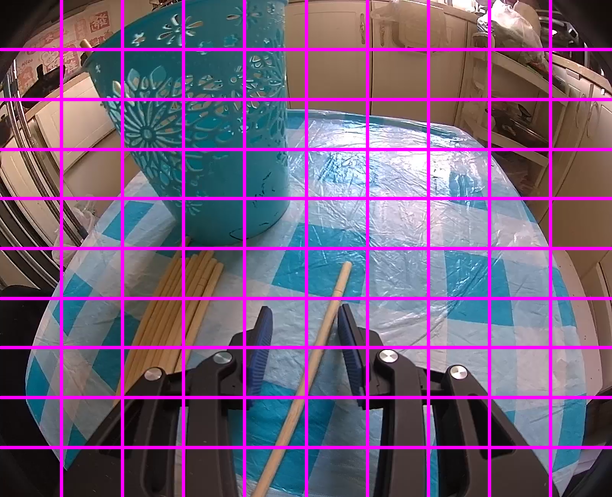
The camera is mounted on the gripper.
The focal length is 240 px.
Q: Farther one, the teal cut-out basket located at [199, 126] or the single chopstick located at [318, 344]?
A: single chopstick
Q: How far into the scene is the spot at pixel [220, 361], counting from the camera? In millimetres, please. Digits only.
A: 75
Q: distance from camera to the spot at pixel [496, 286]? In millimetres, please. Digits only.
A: 123
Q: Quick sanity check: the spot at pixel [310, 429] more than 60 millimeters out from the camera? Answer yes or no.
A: Yes.
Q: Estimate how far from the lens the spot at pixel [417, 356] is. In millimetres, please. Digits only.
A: 107
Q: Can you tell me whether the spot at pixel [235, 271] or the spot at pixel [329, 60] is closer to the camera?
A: spot at pixel [235, 271]
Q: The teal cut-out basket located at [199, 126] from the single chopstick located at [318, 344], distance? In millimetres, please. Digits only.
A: 125
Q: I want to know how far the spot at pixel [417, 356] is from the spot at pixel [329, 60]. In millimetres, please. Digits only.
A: 1028
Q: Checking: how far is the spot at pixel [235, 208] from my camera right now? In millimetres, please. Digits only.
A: 143
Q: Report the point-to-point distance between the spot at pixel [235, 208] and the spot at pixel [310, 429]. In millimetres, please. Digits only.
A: 134
